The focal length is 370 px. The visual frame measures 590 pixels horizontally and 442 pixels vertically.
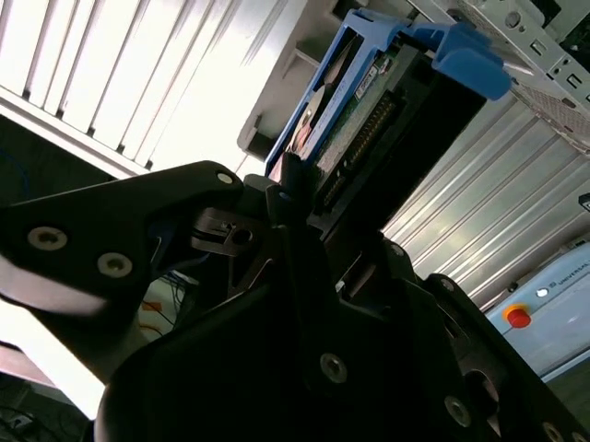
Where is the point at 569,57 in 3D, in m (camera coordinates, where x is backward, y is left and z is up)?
(-0.241, -0.184, 0.108)

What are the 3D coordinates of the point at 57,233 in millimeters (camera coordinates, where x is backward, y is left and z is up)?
(-72, 47, -3)

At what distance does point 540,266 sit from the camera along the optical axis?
52.7 centimetres

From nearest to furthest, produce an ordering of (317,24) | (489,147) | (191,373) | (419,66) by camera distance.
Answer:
(191,373)
(419,66)
(317,24)
(489,147)

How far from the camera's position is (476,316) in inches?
4.42

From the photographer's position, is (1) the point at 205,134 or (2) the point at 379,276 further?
(1) the point at 205,134

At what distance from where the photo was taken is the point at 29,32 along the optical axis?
40.0cm

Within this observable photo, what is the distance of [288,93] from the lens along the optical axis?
16.51 inches

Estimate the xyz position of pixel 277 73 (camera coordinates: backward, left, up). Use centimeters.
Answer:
(-40.8, 2.0, 16.4)

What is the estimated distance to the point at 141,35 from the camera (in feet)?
1.31

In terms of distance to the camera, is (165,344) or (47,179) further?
(47,179)

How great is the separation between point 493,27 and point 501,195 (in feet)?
1.01

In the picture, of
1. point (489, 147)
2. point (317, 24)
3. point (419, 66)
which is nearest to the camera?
point (419, 66)

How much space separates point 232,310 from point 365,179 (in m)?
0.07

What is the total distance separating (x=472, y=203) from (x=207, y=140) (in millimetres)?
364

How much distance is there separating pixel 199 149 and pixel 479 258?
1.428ft

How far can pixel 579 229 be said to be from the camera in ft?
1.68

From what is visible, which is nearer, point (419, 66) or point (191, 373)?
point (191, 373)

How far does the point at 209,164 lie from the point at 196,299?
4.257 feet

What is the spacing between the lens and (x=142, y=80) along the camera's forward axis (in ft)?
1.39

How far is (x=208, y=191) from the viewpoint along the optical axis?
10.3 centimetres

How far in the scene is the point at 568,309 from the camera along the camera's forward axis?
0.55 metres

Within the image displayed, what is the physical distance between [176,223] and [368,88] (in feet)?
0.27
